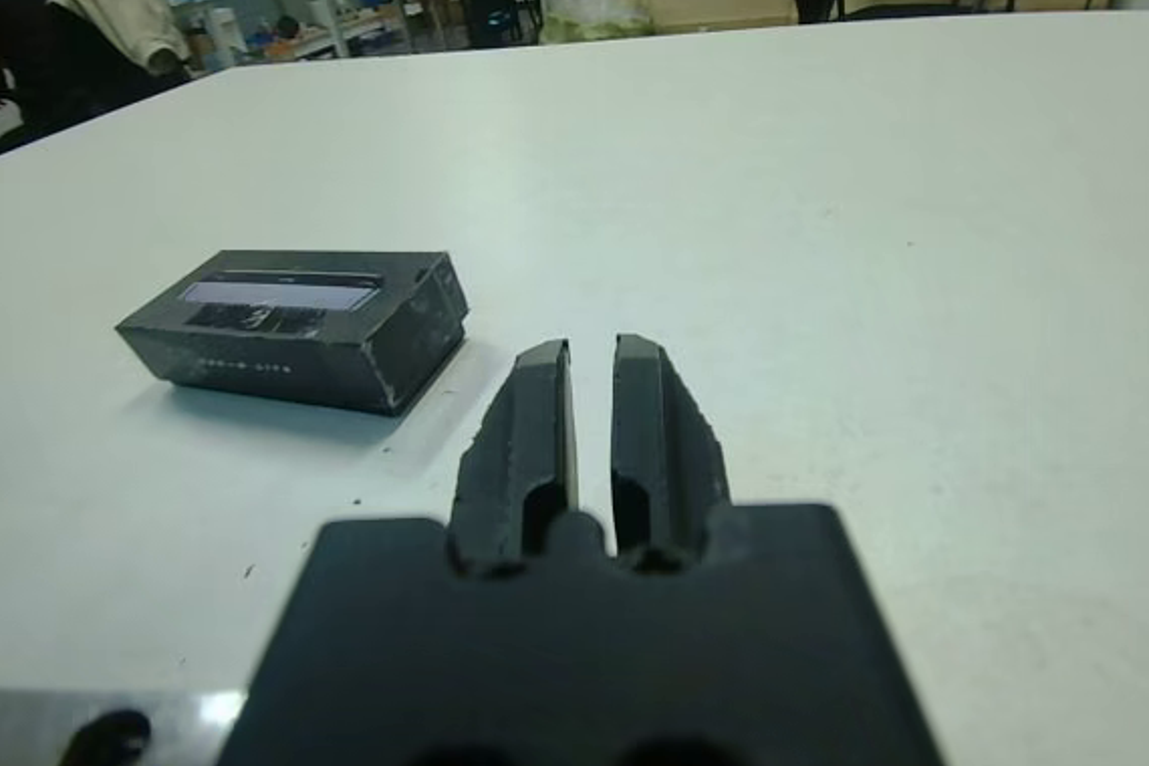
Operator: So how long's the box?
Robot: 12.8 cm
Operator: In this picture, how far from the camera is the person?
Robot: 145.2 cm
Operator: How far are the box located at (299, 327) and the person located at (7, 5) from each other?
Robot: 210.3 cm
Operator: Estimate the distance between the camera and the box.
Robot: 19.5 cm
